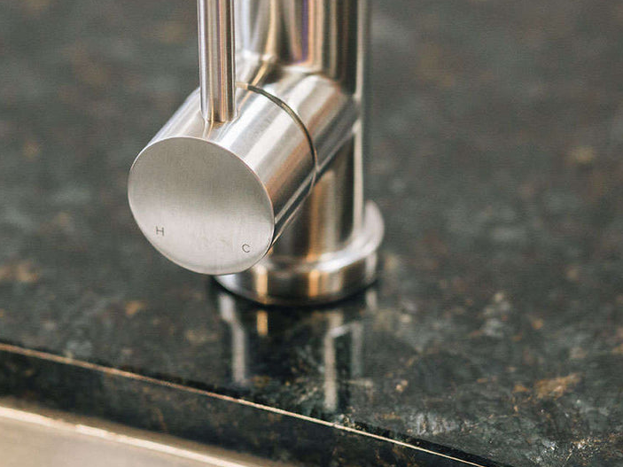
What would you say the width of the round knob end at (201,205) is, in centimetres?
approximately 4.7 centimetres

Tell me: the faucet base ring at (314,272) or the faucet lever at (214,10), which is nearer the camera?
the faucet lever

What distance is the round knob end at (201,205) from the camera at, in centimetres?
approximately 47.2 centimetres

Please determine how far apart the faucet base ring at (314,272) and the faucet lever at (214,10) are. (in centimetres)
approximately 12.7 centimetres

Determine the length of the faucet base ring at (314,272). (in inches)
approximately 2.1 inches

